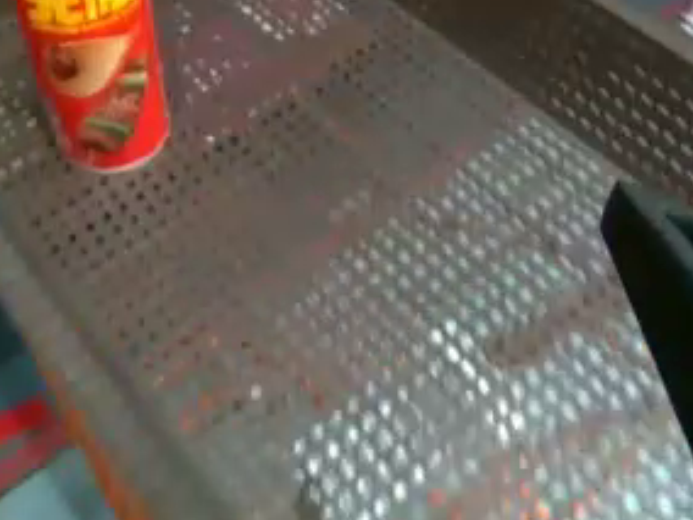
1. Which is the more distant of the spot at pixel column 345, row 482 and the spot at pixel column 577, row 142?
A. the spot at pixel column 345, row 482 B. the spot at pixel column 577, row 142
B
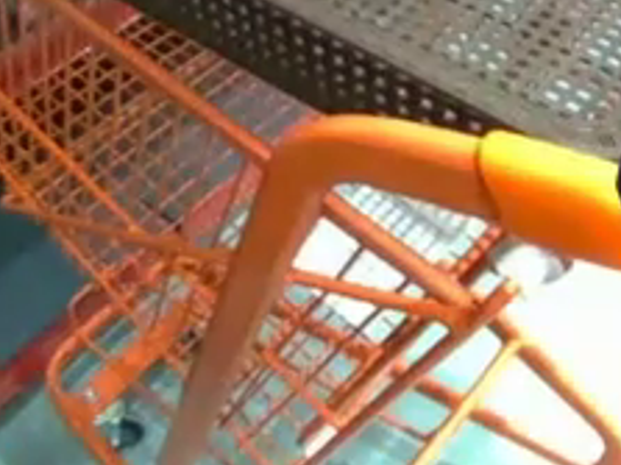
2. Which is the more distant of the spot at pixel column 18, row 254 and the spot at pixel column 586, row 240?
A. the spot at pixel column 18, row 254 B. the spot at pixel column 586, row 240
A
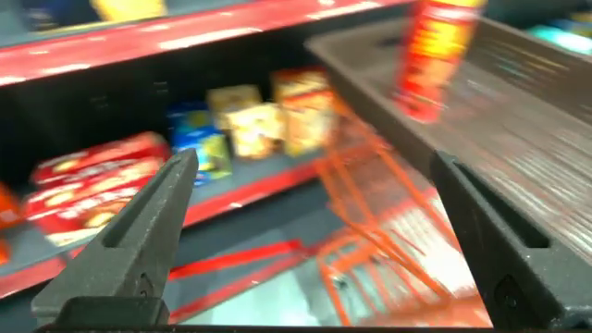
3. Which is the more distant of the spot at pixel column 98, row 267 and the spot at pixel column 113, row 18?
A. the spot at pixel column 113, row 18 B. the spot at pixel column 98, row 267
A
